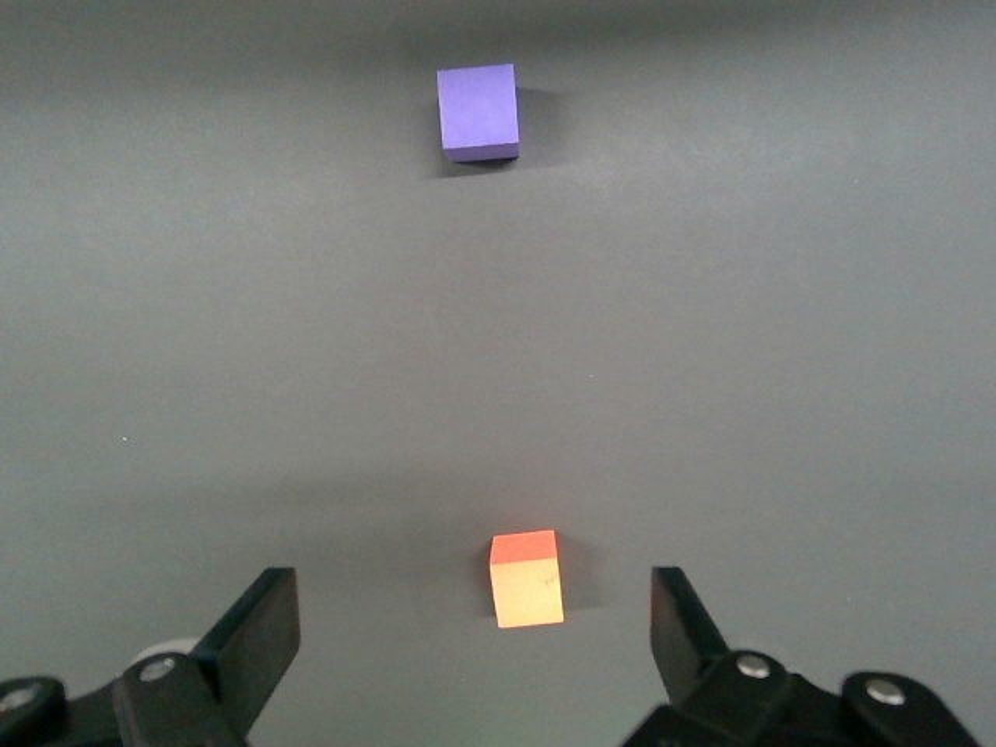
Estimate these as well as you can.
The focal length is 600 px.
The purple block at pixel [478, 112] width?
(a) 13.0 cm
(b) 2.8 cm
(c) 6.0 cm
c
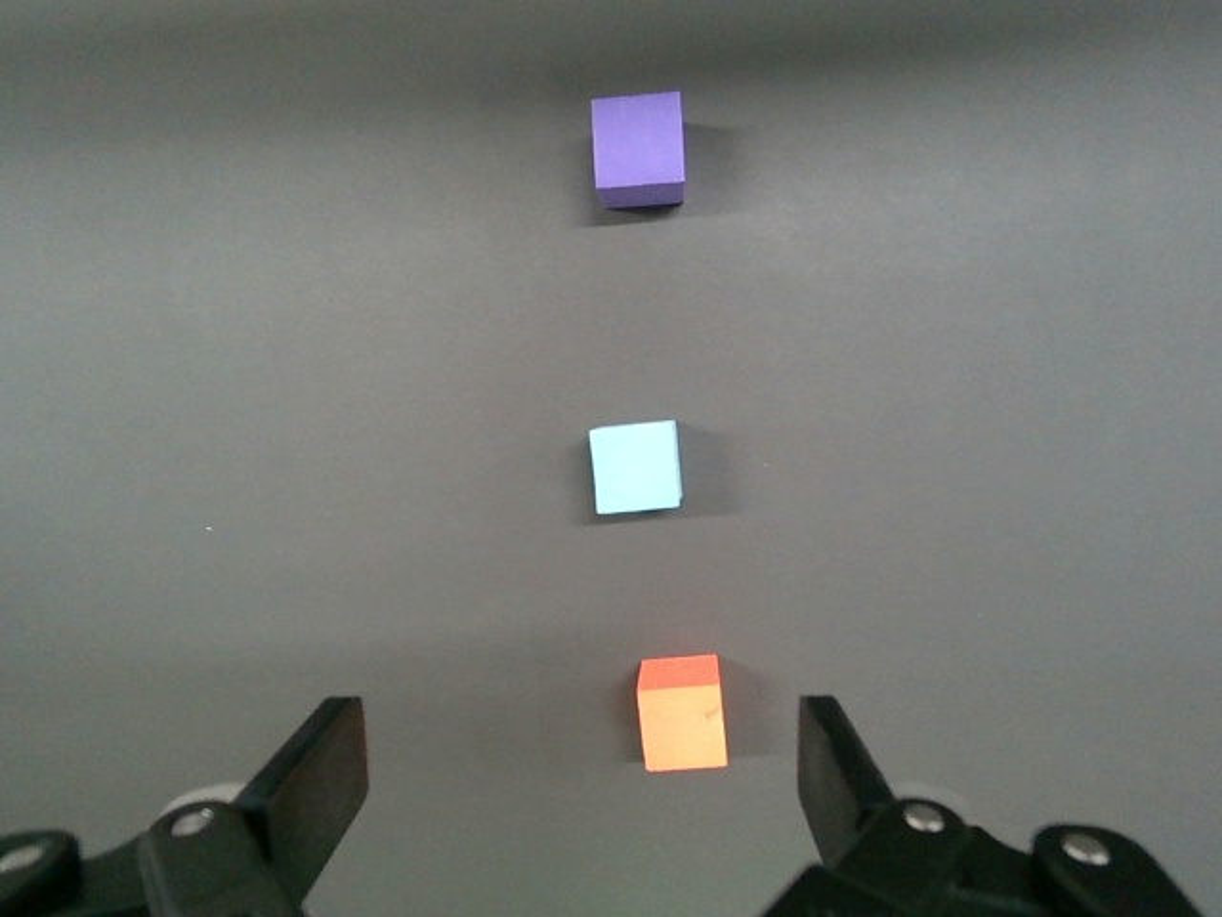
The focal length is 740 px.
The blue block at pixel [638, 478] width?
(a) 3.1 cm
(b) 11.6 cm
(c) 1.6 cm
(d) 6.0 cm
d
